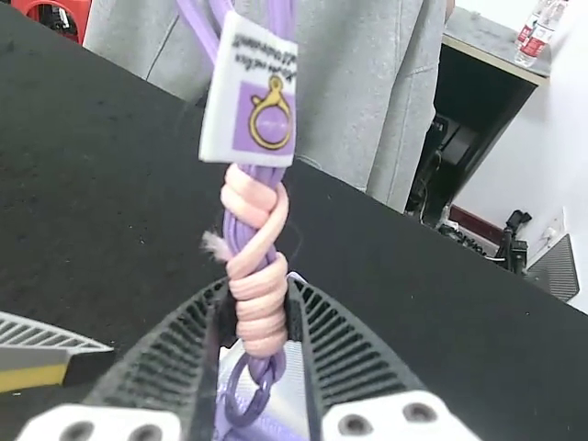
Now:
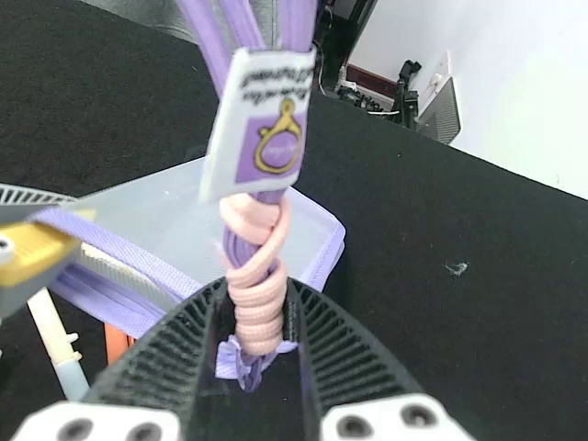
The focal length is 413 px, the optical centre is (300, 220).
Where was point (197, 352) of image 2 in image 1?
on the gripper
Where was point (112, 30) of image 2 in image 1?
hidden
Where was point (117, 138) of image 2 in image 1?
hidden
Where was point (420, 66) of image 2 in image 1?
[530, 217]
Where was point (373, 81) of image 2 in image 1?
[477, 224]
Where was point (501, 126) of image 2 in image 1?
out of view
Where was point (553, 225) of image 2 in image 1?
out of view
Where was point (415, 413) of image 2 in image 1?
on the gripper
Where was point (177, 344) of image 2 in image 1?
on the gripper
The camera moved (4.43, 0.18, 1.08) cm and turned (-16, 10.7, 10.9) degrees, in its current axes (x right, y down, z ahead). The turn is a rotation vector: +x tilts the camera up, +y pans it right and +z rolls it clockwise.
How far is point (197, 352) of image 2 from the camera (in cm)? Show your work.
Match in image 1: it moves with the camera, so can't triangulate
Depth by eye ≈ 9.4 cm
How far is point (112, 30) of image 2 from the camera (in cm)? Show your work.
Match in image 1: hidden, so can't triangulate
Depth by eye ≈ 41.0 cm
